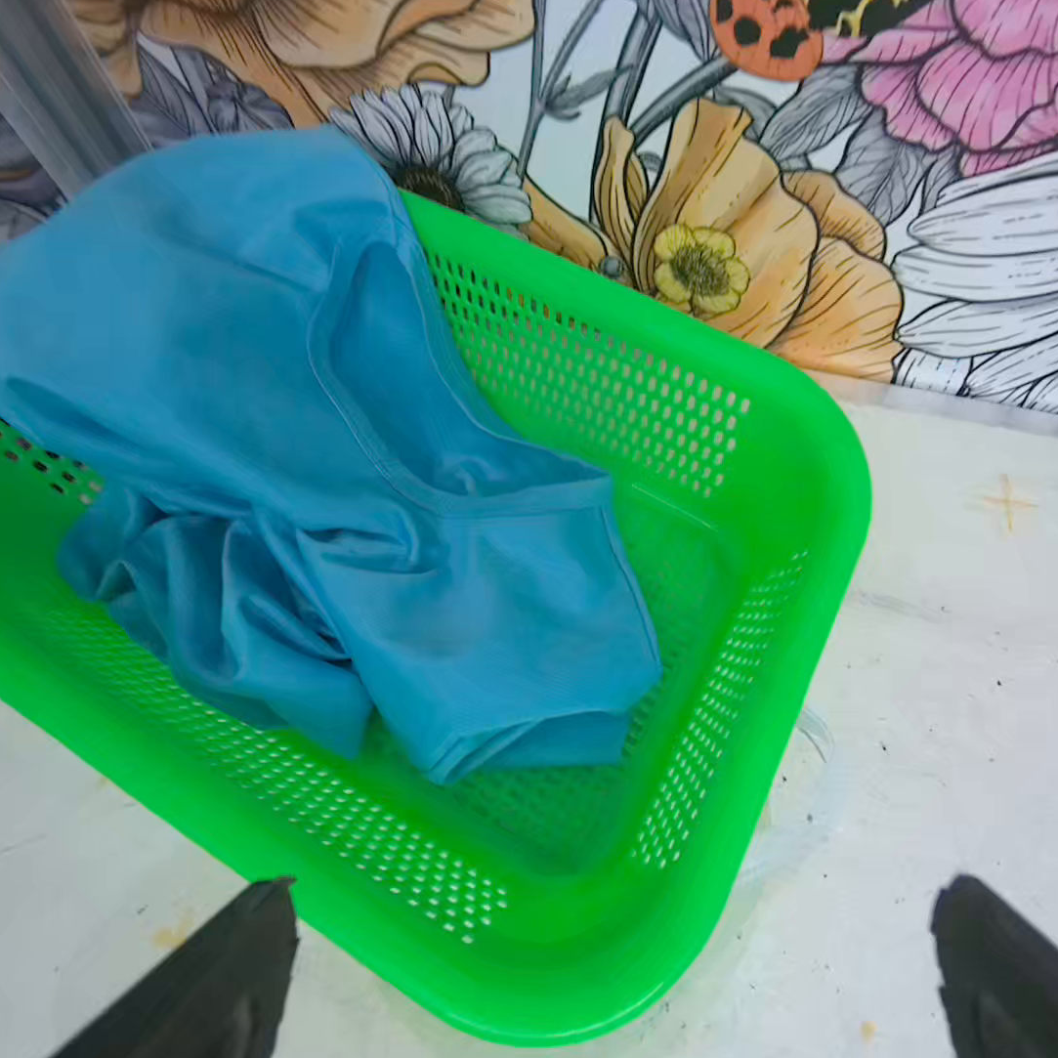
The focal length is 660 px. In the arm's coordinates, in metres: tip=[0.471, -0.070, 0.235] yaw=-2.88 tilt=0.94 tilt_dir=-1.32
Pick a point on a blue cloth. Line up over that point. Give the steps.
Blue cloth: at (330, 540)
Where the gripper would land: (600, 917)
Offset right in the image: about -0.124 m
Offset up in the image: about 0.144 m
Image right, in the arm's axes = (cos(yaw), sin(yaw)) = (cos(-2.88), sin(-2.88)) = (-0.966, -0.259)
Image up, in the arm's axes = (-sin(yaw), cos(yaw)) = (0.259, -0.966)
Move = offset right * image right + offset up * image up = -0.124 * (-0.966, -0.259) + 0.144 * (0.259, -0.966) = (0.157, -0.107) m
Target = tip + move = (0.471, -0.070) + (0.157, -0.107) = (0.628, -0.177) m
Length of the move = sqrt(0.157^2 + (-0.107)^2) = 0.190 m
Lined up before the move (within 0.02 m)? 0.190 >= 0.02, so no
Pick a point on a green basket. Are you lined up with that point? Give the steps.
Green basket: at (526, 895)
Where the gripper would land: (600, 917)
Offset right in the image: about -0.031 m
Offset up in the image: about 0.007 m
Image right, in the arm's axes = (cos(yaw), sin(yaw)) = (cos(-2.88), sin(-2.88)) = (-0.966, -0.259)
Image up, in the arm's axes = (-sin(yaw), cos(yaw)) = (0.259, -0.966)
Move = offset right * image right + offset up * image up = -0.031 * (-0.966, -0.259) + 0.007 * (0.259, -0.966) = (0.032, 0.001) m
Target = tip + move = (0.471, -0.070) + (0.032, 0.001) = (0.503, -0.069) m
Length of the move = sqrt(0.032^2 + 0.001^2) = 0.032 m
Lined up (within 0.02 m)? 0.032 >= 0.02, so no
